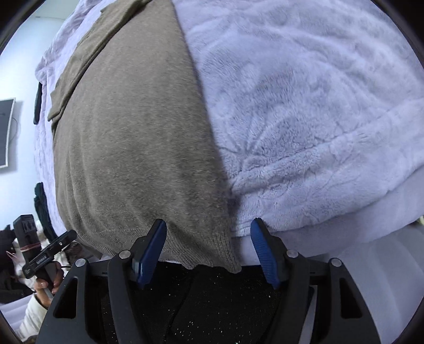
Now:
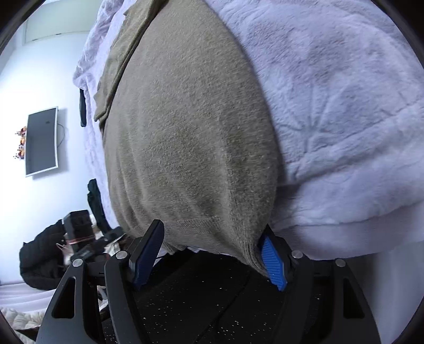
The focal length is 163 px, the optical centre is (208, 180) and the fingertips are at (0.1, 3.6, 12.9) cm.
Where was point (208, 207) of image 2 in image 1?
[151, 218]
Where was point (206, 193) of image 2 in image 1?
[150, 205]
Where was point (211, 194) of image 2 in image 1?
[155, 206]
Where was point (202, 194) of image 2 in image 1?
[145, 206]
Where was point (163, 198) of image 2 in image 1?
[110, 207]
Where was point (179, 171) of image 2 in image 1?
[126, 183]
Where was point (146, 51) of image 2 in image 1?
[110, 58]
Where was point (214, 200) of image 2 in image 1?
[157, 212]
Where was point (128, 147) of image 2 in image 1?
[79, 154]
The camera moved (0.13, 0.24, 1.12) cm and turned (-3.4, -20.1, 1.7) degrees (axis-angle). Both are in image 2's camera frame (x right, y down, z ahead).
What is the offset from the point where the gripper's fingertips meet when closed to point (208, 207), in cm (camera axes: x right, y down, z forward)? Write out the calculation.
Same point in image 1: (151, 218)
Lens distortion: small
Corrected for the turn = (151, 218) rotated by (3.4, 20.1, -1.7) degrees = (212, 207)
Shift in x = 212 − 208 = 4 px, too small to triangulate
Depth by eye ≈ 12.0 cm
Right of the camera = (x − centre x) × depth / focal length = (208 − 208) × 12.0 / 163 = 0.0 cm
Down from the camera = (y − centre y) × depth / focal length = (207 − 180) × 12.0 / 163 = 2.0 cm
From the fingertips = (right, down, depth) − fingertips = (0.0, 2.0, 12.0) − (0.1, 3.6, 12.9) = (-0.1, -1.6, -0.9) cm
Is that point where the fingertips would close? no
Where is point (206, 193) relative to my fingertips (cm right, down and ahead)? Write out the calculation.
Same point in image 1: (150, 205)
Lens distortion: small
Corrected for the turn = (150, 205) rotated by (3.4, 20.1, -1.7) degrees = (210, 195)
Shift in x = 210 − 206 = 4 px, too small to triangulate
Depth by eye ≈ 11.4 cm
Right of the camera = (x − centre x) × depth / focal length = (206 − 208) × 11.4 / 163 = -0.1 cm
Down from the camera = (y − centre y) × depth / focal length = (193 − 180) × 11.4 / 163 = 0.9 cm
From the fingertips = (right, down, depth) − fingertips = (-0.1, 0.9, 11.4) − (0.1, 3.6, 12.9) = (-0.2, -2.7, -1.5) cm
Is that point where the fingertips would close? no
